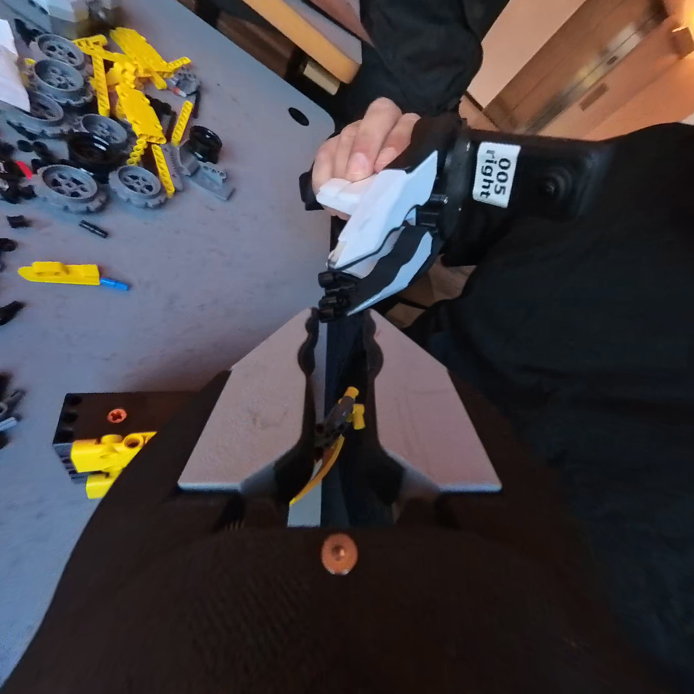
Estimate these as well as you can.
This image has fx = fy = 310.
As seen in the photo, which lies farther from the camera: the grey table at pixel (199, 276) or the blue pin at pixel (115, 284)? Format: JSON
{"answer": "grey table"}
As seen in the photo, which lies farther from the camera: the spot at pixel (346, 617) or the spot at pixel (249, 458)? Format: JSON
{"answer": "spot at pixel (249, 458)"}
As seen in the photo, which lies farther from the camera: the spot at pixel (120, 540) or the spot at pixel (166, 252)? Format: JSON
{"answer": "spot at pixel (166, 252)"}
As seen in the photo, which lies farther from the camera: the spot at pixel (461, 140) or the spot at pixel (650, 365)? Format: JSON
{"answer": "spot at pixel (650, 365)"}
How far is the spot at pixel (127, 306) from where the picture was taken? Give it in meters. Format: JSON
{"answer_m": 0.215}
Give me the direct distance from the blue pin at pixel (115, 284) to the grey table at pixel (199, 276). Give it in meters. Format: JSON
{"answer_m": 0.060}
